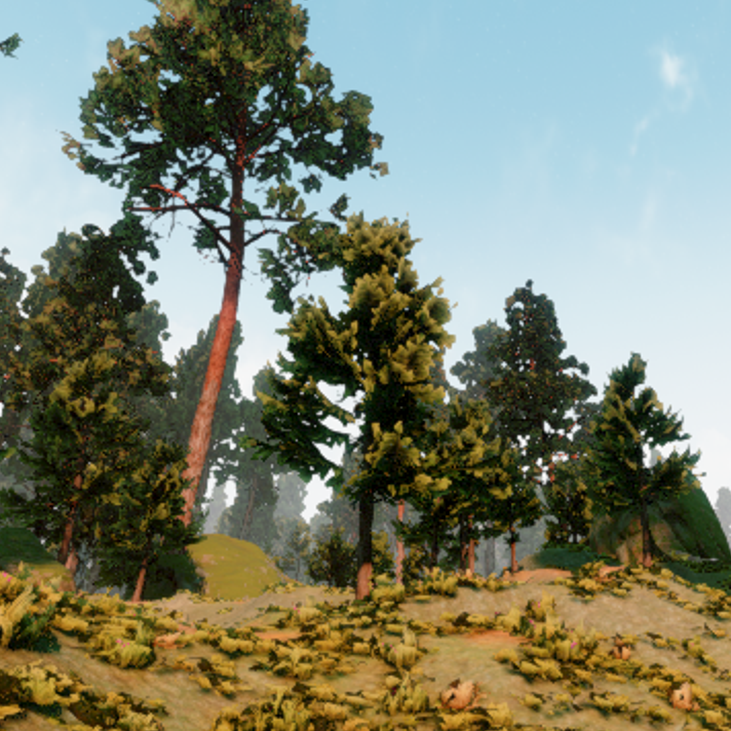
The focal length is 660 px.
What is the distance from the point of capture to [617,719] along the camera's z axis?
766 cm

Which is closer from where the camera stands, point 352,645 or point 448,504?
point 352,645

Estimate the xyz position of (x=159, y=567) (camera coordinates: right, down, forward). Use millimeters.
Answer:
(-12294, 12554, 43148)

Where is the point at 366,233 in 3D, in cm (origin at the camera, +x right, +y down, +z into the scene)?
(17, -352, 1774)

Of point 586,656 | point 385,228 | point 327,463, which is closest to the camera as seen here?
point 586,656

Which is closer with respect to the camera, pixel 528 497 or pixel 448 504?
pixel 528 497

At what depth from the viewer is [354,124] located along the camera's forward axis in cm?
5187

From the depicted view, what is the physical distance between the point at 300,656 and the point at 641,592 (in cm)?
789

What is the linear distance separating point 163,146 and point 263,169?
10.9 metres

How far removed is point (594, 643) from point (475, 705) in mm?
4132

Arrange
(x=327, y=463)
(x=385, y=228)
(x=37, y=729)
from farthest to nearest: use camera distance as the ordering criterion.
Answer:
(x=385, y=228)
(x=327, y=463)
(x=37, y=729)

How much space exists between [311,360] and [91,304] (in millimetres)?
40734

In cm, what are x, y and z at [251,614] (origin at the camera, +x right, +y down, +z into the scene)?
(-459, 1069, 2917)

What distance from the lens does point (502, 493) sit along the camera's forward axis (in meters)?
16.6

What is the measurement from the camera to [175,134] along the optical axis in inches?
2074

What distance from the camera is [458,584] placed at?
41.5 feet

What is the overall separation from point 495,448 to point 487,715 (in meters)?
27.2

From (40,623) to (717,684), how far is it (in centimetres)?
973

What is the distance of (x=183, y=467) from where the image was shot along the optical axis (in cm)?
3785

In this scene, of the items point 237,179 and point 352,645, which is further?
point 237,179

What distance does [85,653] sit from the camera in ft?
25.7

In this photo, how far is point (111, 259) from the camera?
5516 centimetres

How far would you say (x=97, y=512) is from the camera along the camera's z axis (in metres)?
53.1
